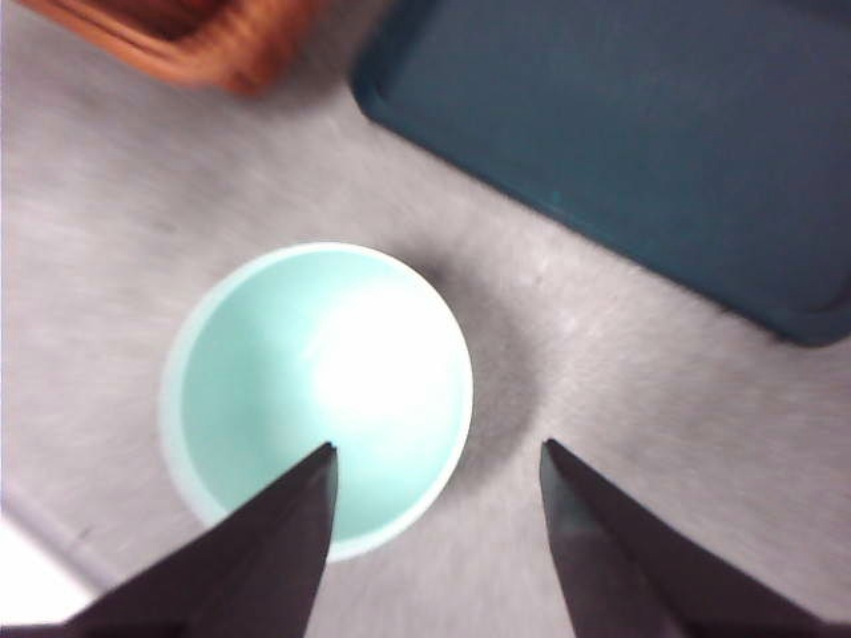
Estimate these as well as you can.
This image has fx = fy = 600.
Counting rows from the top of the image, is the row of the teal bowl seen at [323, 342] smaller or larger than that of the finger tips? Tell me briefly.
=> The row number is smaller for the teal bowl seen at [323, 342].
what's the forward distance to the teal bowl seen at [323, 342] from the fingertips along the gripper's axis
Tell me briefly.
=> 6.3 inches.
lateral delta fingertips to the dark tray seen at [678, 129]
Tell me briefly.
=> About 4.5 inches right, I think.
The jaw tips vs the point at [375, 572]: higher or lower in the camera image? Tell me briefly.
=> In the camera image, the jaw tips appear higher than the point at [375, 572].
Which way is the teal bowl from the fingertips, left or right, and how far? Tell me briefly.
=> Just about 2.2 inches left.
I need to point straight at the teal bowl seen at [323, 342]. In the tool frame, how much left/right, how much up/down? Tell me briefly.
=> Shift 2.2 inches left and 1.7 inches down.
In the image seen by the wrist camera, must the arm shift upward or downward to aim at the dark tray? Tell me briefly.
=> Nudge it up.
